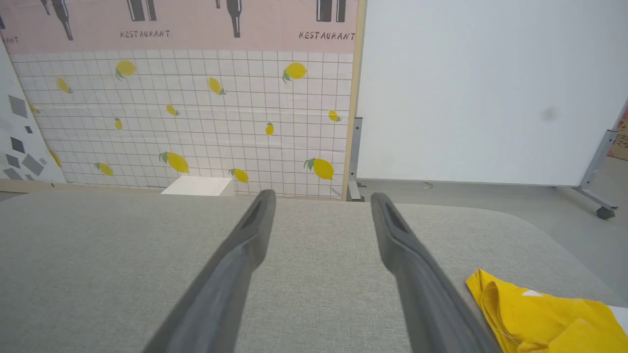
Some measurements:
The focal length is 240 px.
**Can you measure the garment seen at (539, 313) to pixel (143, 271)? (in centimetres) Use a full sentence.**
Measured point to point, the garment seen at (539, 313) and pixel (143, 271) are 44.4 centimeters apart.

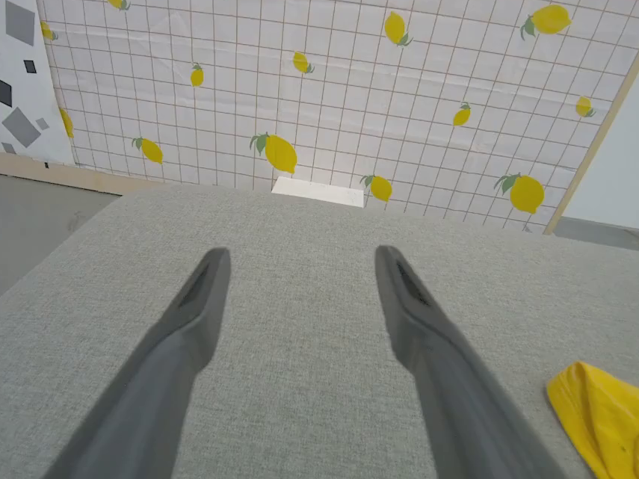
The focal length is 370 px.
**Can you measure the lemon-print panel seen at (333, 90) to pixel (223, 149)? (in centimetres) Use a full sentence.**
Measured point to point, the lemon-print panel seen at (333, 90) and pixel (223, 149) are 31.2 centimeters apart.

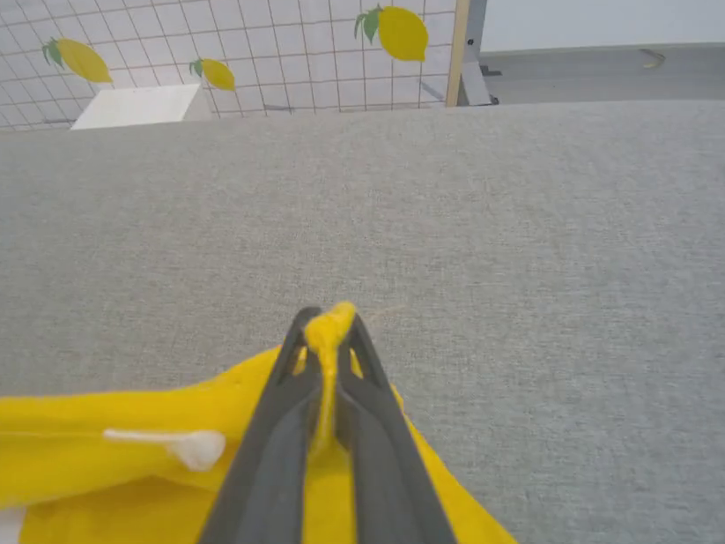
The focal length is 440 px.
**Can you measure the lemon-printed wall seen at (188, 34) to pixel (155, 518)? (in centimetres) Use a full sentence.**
Measured point to point, the lemon-printed wall seen at (188, 34) and pixel (155, 518) are 81.8 centimeters apart.

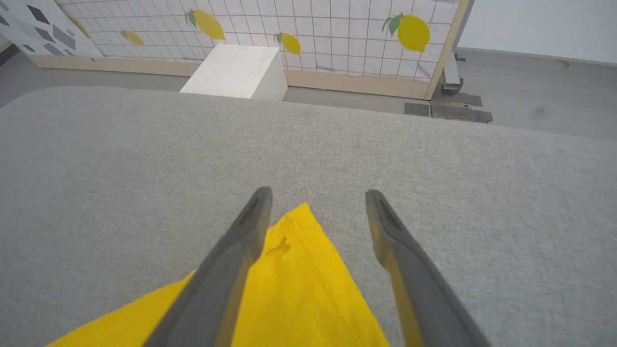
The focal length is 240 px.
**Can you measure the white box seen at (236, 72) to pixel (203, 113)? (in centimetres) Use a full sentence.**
Measured point to point, the white box seen at (236, 72) and pixel (203, 113) are 46.7 centimeters apart.

